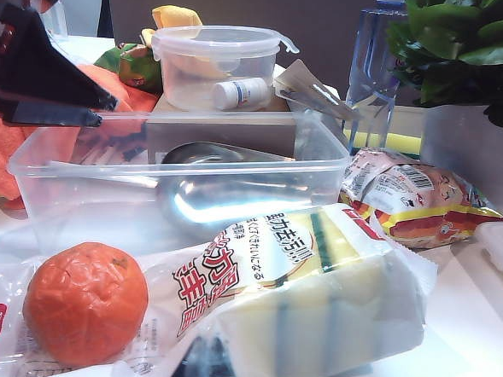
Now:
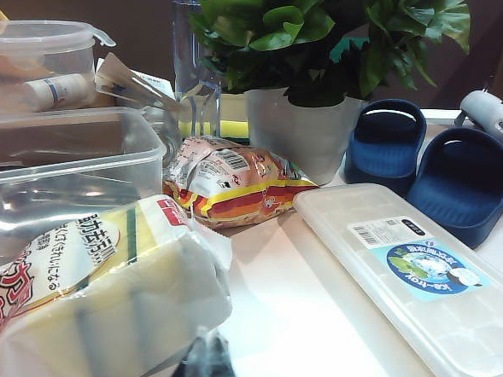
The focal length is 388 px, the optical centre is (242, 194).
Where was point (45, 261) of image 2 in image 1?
[246, 250]
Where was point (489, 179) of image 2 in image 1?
out of view
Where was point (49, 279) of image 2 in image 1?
[253, 268]
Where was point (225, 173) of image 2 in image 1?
[408, 191]
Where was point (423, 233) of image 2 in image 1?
out of view
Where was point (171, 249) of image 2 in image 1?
[375, 263]
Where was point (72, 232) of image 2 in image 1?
[262, 227]
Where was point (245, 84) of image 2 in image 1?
[442, 99]
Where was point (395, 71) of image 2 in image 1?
out of view
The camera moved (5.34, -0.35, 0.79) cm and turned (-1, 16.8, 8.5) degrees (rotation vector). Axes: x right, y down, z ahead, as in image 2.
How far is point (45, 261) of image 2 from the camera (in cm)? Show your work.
In image 1: (246, 250)
Lens distortion: small
With the camera's turn undone = (246, 250) rotated by (1, -16.8, -8.5) degrees = (138, 253)
Disparity in x = 138 − 45 = 93 px
Pixels from centre = 138 − 242 = -104 px
Depth = (focal length × move right − pixels from centre × move ahead) ÷ disparity = (388 × 5.34 − (-104) × 0.79) ÷ 93 = (2071.92 − (-82.16)) ÷ 93 = 2154.08 ÷ 93 = 23.2 cm
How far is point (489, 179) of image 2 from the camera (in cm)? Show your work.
In image 1: out of view, so can't triangulate
Depth ≈ 44.8 cm
